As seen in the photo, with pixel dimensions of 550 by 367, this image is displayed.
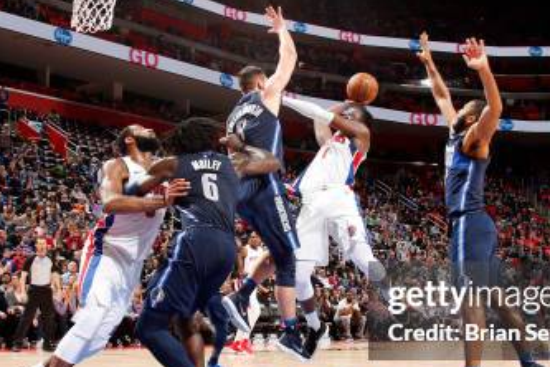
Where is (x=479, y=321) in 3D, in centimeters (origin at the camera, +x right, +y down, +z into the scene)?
(133, 90, 531)

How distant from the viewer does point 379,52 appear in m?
37.3

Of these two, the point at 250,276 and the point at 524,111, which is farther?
the point at 524,111

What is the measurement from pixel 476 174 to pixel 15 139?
61.1ft

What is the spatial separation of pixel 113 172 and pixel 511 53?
3305 cm

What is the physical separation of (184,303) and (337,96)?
29.6m

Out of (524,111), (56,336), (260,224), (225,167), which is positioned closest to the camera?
(225,167)

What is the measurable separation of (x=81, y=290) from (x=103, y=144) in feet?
68.9

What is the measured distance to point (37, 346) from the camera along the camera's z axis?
14120mm

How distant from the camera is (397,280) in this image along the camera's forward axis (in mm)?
19905

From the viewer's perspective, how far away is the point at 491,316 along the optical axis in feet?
57.5

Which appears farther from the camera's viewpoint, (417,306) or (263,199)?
(417,306)

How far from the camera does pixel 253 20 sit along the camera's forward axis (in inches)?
1238

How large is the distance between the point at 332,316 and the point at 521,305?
423cm

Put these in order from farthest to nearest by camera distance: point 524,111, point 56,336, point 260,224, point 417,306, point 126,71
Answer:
1. point 524,111
2. point 126,71
3. point 417,306
4. point 56,336
5. point 260,224

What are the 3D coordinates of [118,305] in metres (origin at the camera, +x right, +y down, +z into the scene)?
(-0.98, 0.76, 5.09)

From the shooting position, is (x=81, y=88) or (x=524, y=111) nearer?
(x=81, y=88)

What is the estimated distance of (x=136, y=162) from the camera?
5710 mm

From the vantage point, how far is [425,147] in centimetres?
3811

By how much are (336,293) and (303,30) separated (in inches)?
610

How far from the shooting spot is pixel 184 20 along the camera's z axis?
32.4 meters

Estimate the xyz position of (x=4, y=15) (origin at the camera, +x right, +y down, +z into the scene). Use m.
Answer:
(-7.77, -4.81, 23.63)

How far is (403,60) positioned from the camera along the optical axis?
37685mm
